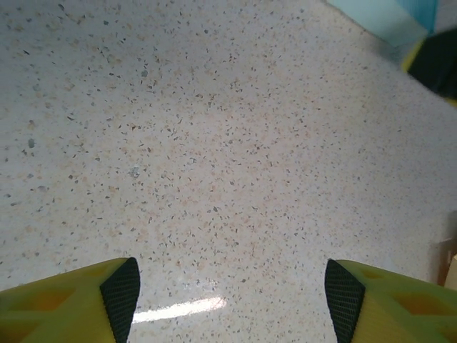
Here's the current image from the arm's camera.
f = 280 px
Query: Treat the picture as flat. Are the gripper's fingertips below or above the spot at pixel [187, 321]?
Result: The gripper's fingertips appear above the spot at pixel [187, 321] in the picture.
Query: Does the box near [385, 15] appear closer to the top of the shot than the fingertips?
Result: Yes.
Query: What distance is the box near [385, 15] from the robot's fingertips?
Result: 324 millimetres in a straight line.
